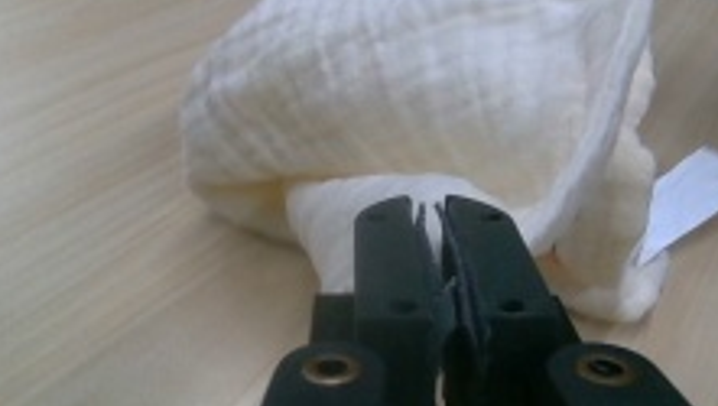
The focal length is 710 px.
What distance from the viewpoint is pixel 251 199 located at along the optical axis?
0.234m

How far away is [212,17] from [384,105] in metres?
0.204

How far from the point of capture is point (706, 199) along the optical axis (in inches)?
12.68

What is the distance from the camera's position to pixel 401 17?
182 mm

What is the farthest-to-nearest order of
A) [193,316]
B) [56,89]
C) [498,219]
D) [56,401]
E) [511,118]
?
1. [56,89]
2. [193,316]
3. [56,401]
4. [511,118]
5. [498,219]

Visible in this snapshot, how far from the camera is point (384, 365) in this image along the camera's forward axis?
0.232 feet

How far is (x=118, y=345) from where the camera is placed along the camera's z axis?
0.684 feet

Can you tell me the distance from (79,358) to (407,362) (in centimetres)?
15.5

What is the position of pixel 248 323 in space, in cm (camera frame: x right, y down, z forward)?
(-3.5, 3.8, 22.3)

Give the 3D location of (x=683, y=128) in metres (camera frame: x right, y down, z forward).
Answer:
(0.170, -0.039, 0.368)

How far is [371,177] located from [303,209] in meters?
0.023

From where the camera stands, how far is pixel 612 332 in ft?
0.822

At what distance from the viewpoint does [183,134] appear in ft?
0.718

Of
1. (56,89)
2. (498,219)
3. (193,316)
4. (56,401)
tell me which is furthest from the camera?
(56,89)

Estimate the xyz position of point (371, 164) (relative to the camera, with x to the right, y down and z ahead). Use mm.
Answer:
(3, -11, 194)

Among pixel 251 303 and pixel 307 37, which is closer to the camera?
pixel 307 37

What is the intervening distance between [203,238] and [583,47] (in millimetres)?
141

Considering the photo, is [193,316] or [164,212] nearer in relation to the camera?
[193,316]

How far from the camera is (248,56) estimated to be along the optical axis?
200 millimetres

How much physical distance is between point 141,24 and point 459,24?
210 mm

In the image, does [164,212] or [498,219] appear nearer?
[498,219]

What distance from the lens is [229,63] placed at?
0.205 meters

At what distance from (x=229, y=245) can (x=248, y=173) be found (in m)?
0.042
